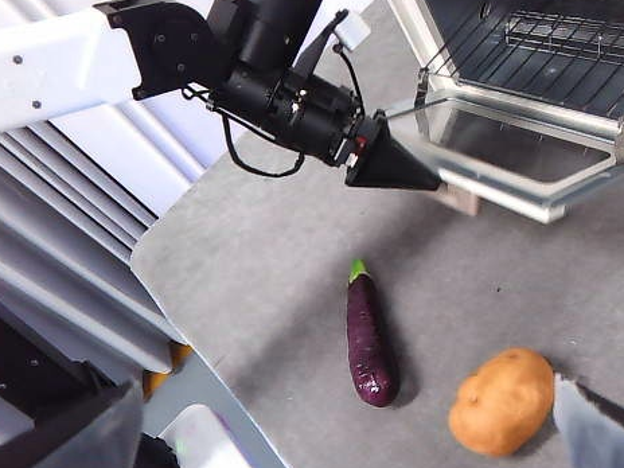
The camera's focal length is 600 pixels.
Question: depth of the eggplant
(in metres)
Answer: around 0.564 meters

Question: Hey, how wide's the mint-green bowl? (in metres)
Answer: mint-green bowl not visible

